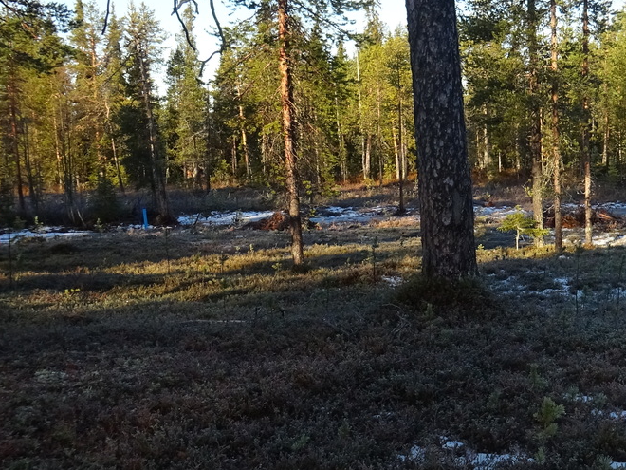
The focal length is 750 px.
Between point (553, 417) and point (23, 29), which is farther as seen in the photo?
point (23, 29)

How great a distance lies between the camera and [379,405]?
21.1ft

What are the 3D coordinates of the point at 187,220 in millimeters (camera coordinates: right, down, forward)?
(-6753, -780, 45312)

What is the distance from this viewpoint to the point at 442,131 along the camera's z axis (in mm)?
8285

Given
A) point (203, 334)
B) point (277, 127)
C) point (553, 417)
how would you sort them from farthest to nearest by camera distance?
point (277, 127)
point (203, 334)
point (553, 417)

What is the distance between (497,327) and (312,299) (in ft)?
14.8

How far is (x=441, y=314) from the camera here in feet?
28.1

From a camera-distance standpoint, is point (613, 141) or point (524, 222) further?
point (613, 141)

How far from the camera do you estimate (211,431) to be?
5.95m

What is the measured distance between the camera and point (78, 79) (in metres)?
58.4

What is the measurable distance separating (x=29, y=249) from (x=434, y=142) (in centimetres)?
2009

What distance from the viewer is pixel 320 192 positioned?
20188 mm

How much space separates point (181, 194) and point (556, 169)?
41352 mm

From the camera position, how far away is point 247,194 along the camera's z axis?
58471 millimetres

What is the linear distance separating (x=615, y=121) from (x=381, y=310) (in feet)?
158

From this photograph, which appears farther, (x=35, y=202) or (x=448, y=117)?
(x=35, y=202)

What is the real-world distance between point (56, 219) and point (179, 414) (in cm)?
4245

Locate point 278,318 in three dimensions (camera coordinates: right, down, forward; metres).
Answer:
(-0.39, 1.11, 10.21)

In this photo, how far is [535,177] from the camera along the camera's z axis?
891 inches

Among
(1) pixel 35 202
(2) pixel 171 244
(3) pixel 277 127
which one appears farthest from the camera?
(1) pixel 35 202

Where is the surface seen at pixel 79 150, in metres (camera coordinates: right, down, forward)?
(-16.70, -6.24, 61.17)

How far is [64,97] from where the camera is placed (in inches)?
2326

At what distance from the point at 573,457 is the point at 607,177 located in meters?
51.3
